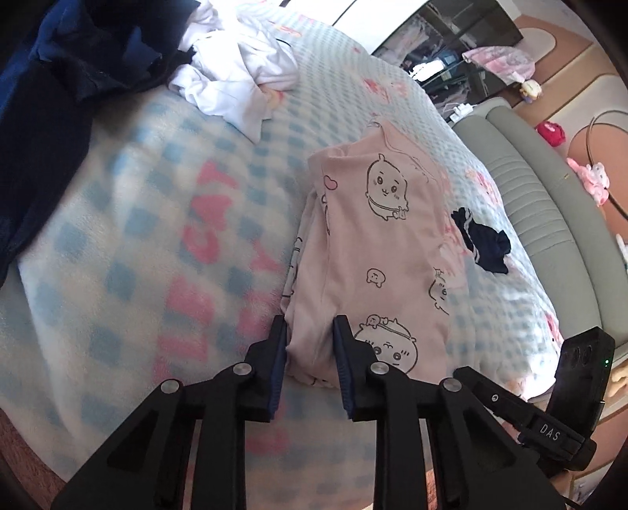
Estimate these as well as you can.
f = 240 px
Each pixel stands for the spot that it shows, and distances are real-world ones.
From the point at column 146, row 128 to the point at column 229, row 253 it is 0.100 meters.
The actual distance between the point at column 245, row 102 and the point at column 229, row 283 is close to 0.142 meters.
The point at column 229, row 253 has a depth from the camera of 0.118 meters.
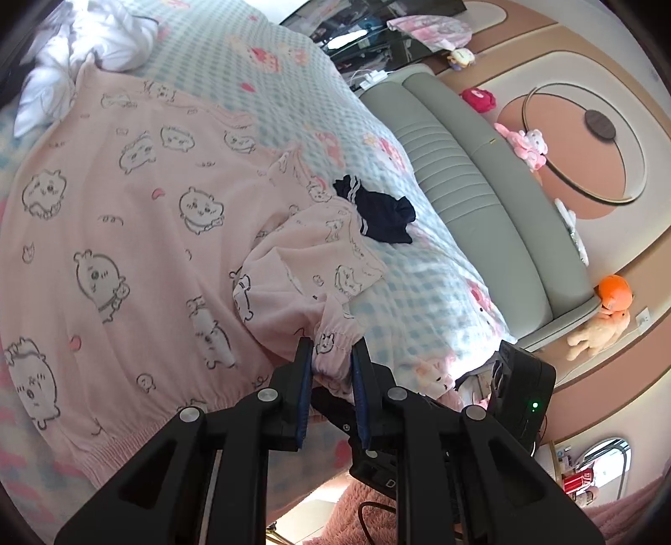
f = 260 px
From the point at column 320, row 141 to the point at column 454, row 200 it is 0.567 meters.
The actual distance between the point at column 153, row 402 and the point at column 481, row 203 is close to 1.014 meters.
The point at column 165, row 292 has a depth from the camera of 0.128 meters.
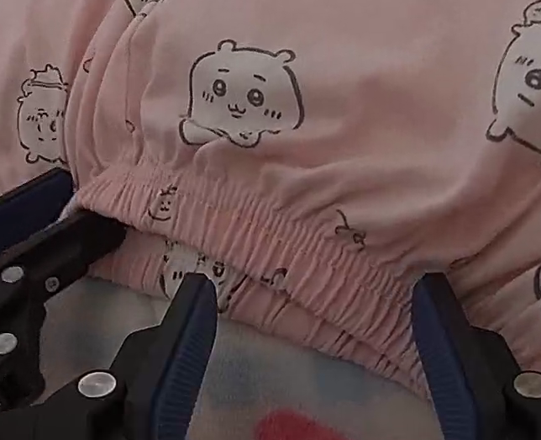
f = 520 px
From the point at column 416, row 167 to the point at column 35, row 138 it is 0.140 meters.
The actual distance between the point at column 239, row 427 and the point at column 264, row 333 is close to 0.027 meters.
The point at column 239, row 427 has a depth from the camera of 0.129 meters.
